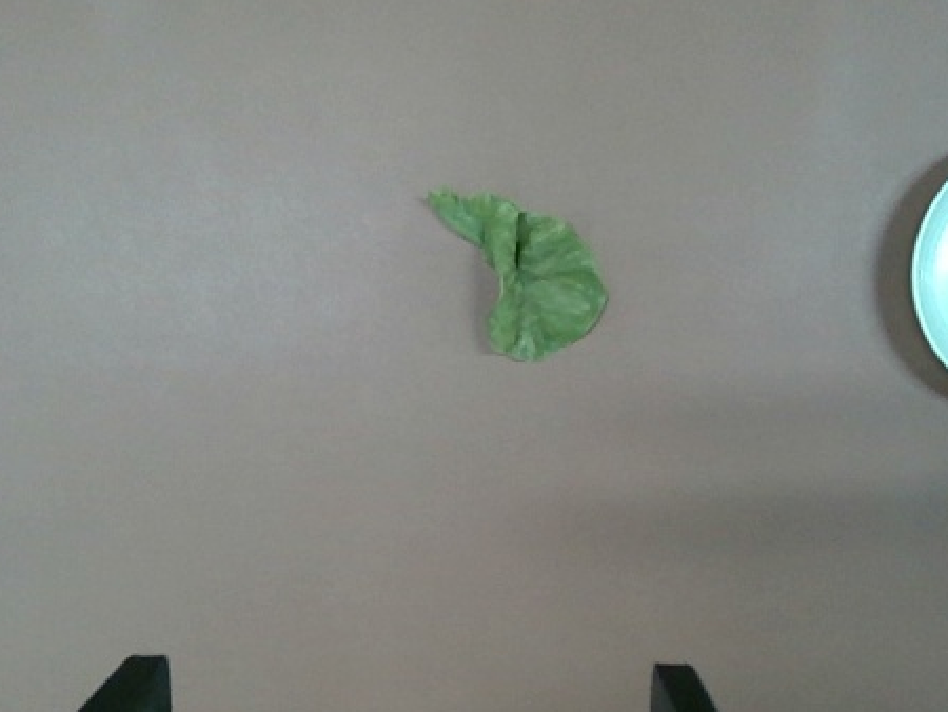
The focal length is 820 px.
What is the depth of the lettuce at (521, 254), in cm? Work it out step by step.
Real size ~ 12.2 cm
Edge pixels: (495, 195), (562, 349)
Size in the image = sqrt((562 - 495)**2 + (349 - 195)**2) = 168 px
Depth = focal length * real size / size in the image = 820 * 12.2 / 168 = 59.5 cm
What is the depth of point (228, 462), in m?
0.61
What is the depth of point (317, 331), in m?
0.60
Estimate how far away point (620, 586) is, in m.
0.62
